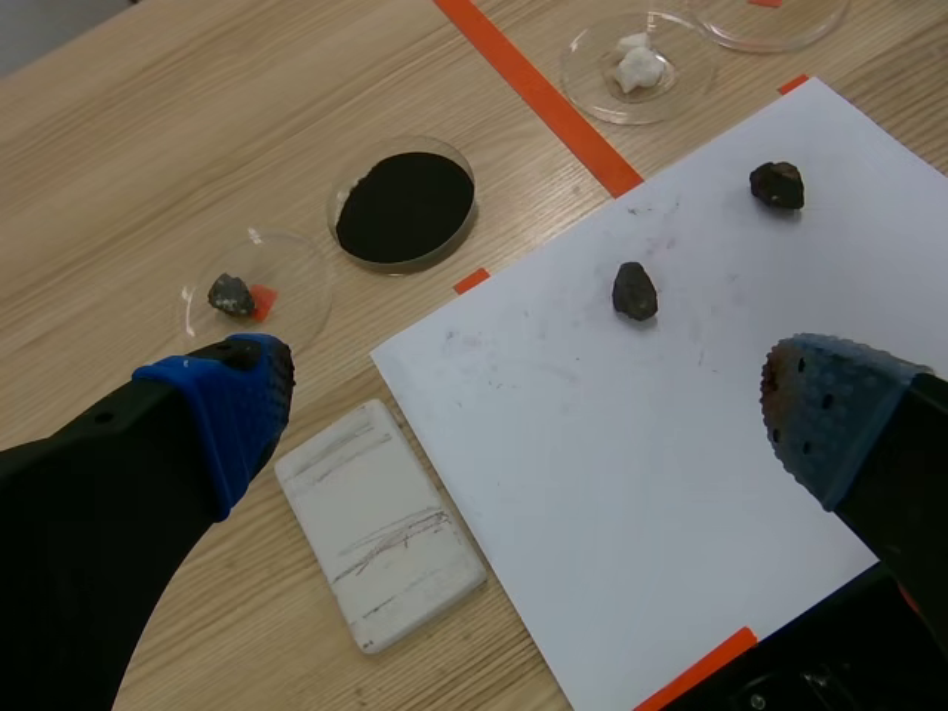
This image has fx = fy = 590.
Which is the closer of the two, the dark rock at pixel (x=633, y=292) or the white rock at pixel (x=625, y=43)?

The dark rock.

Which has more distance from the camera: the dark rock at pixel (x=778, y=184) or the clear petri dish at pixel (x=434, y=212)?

The clear petri dish.

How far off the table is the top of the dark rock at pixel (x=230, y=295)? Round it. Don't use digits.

Two centimetres.

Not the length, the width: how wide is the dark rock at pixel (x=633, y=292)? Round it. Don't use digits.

Two centimetres.

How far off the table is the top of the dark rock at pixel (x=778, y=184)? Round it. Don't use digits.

Two centimetres.

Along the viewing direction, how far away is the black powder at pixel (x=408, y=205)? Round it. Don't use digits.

Thirty-four centimetres.

